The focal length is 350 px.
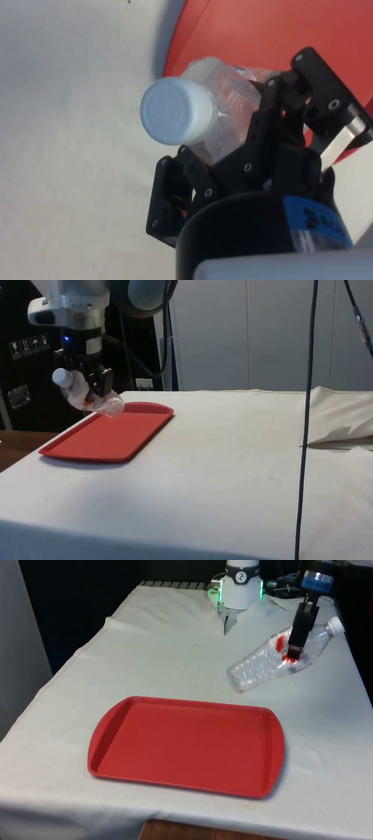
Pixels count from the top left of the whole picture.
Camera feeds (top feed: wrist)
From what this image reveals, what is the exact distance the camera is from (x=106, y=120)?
1.392ft

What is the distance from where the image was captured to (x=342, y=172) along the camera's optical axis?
2.069ft

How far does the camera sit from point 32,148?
0.41 meters

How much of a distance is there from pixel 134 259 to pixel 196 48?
1.116 ft

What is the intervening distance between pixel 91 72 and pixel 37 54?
56 millimetres

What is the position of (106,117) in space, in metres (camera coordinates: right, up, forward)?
(-0.097, 0.034, 0.422)

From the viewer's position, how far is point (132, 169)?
0.47 m

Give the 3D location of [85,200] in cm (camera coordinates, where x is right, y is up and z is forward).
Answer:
(-13.5, -7.2, 47.2)

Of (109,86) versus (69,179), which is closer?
(109,86)

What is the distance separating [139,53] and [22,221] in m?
0.26

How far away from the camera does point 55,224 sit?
1.557ft

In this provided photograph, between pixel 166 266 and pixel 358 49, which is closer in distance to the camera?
pixel 358 49

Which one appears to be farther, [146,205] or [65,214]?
[146,205]

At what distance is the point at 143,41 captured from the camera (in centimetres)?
39.2

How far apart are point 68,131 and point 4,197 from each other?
11.4cm

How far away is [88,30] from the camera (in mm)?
367

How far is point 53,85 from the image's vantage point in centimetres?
38.3

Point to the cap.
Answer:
(176, 110)
